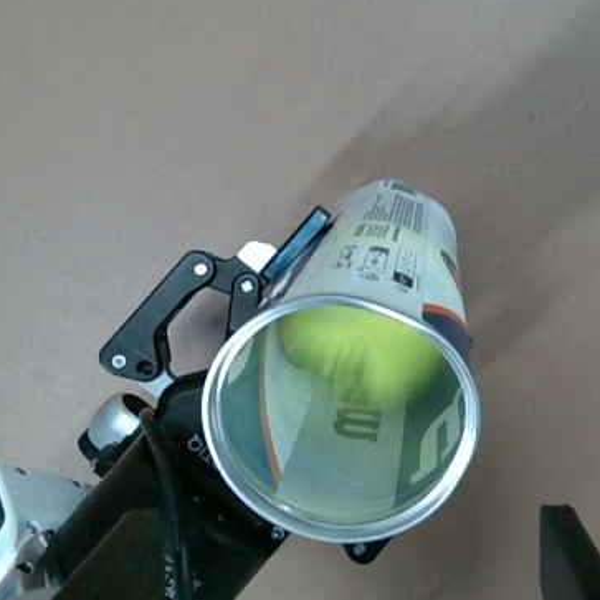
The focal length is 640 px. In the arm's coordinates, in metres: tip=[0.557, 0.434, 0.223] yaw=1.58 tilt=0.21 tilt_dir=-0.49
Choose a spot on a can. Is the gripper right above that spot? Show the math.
Can: pixel (344, 414)
Going straight down, the gripper lands at: (371, 436)
Error right in the image ≈ -0.011 m
Error up in the image ≈ 0.002 m
Image right, in the arm's axes = (cos(yaw), sin(yaw)) = (cos(1.58), sin(1.58)) = (-0.009, 1.000)
Image up, in the arm's axes = (-sin(yaw), cos(yaw)) = (-1.000, -0.009)
Move = error right × image right + error up × image up = -0.011 × (-0.009, 1.000) + 0.002 × (-1.000, -0.009) = (-0.002, -0.011) m
Goal = tip + move = (0.557, 0.434) + (-0.002, -0.011) = (0.555, 0.423) m
Distance to move = √((-0.002)² + (-0.011)²) = 0.011 m
Lined up (within 0.02 m)? 0.011 < 0.02, so yes
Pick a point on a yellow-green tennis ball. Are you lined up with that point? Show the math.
Yellow-green tennis ball: pixel (359, 349)
Going straight down, the gripper lands at: (371, 436)
Error right in the image ≈ -0.007 m
Error up in the image ≈ 0.020 m
Image right, in the arm's axes = (cos(yaw), sin(yaw)) = (cos(1.58), sin(1.58)) = (-0.009, 1.000)
Image up, in the arm's axes = (-sin(yaw), cos(yaw)) = (-1.000, -0.009)
Move = error right × image right + error up × image up = -0.007 × (-0.009, 1.000) + 0.020 × (-1.000, -0.009) = (-0.020, -0.007) m
Goal = tip + move = (0.557, 0.434) + (-0.020, -0.007) = (0.537, 0.427) m
Distance to move = √((-0.020)² + (-0.007)²) = 0.021 m
Lined up (within 0.02 m)? 0.021 ≥ 0.02, so no
